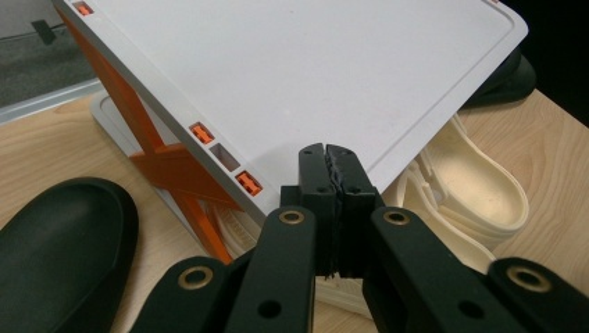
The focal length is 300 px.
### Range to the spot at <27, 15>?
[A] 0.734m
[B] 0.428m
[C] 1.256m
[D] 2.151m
[C]

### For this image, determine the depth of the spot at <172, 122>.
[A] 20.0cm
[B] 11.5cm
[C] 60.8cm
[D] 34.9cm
[B]

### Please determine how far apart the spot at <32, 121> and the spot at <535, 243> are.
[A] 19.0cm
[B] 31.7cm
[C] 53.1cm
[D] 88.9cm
[C]

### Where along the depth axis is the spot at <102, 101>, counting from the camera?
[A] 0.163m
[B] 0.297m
[B]

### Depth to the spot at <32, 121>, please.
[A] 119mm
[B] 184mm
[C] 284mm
[C]

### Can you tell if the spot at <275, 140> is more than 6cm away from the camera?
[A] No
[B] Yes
[B]

